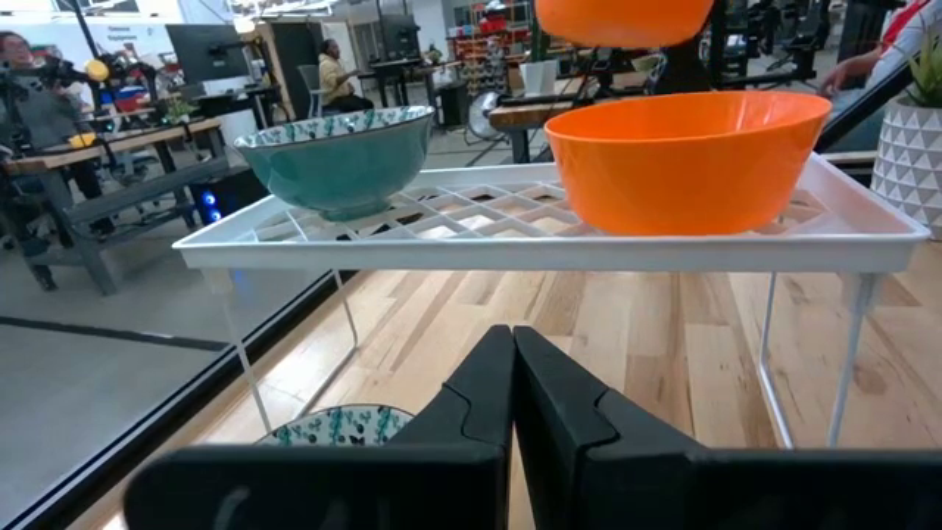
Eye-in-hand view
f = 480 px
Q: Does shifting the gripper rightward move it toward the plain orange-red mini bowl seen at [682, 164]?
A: Yes.
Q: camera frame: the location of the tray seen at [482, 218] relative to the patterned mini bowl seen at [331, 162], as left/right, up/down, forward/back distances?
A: 3.2 inches to the right, 1.1 inches down, 0.6 inches forward.
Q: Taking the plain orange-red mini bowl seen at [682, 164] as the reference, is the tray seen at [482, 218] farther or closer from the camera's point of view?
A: Farther.
